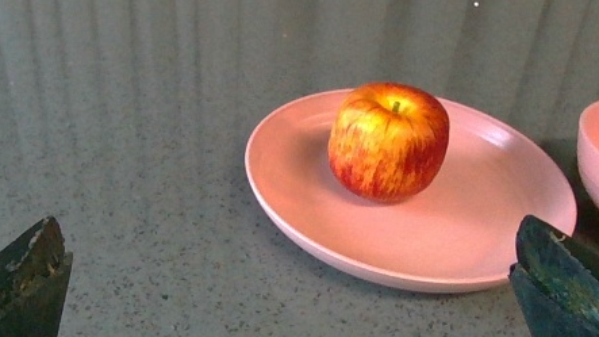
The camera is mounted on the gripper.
Before grasping, the arm should get the plate at 446,238 into the image centre. Should the camera yaw right or left?
right
Sharing only one half of the picture, right or left, which half would mostly leave out the plate at 446,238?
left
Sorting the image centre and the apple by x ascending, which comes first, the centre or the object?
the centre
Seen from the wrist camera, if the apple were carried over to a box held by the gripper, which way would the apple move, left or right?
left
